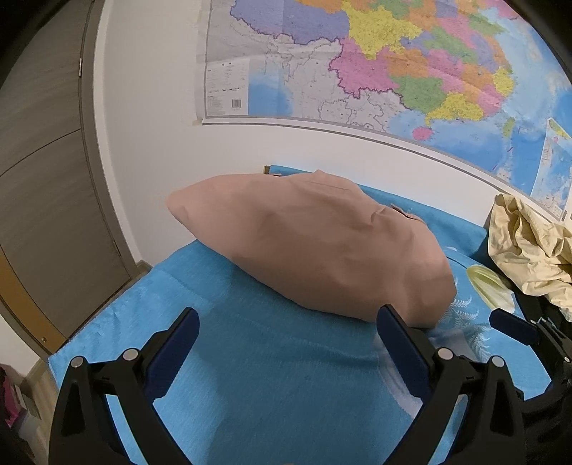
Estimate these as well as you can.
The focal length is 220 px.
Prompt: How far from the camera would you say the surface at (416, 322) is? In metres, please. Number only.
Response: 0.197

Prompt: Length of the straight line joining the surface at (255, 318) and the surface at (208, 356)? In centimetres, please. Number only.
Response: 6.2

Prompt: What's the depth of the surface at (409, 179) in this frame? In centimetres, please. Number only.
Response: 34.8

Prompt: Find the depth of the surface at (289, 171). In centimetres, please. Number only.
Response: 43.6

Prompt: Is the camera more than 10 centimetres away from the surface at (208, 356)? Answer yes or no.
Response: Yes

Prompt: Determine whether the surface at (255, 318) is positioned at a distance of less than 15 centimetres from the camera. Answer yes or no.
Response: No

